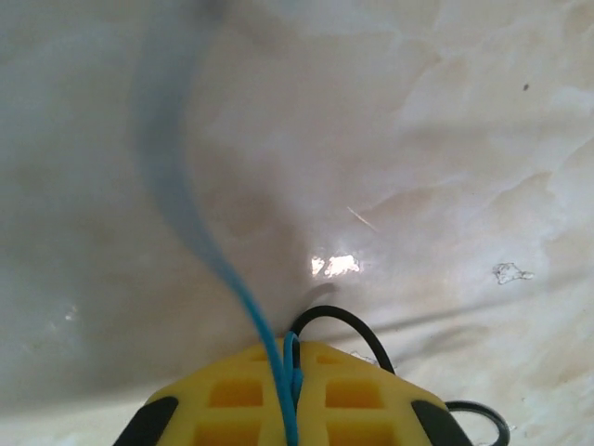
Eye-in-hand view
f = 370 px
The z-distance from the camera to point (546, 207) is 103 millimetres.
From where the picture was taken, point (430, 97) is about 81 millimetres away.
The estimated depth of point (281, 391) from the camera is 67 millimetres.
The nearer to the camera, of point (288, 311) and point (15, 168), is point (15, 168).
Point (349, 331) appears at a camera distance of 99 millimetres.
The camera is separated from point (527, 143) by 93 millimetres.
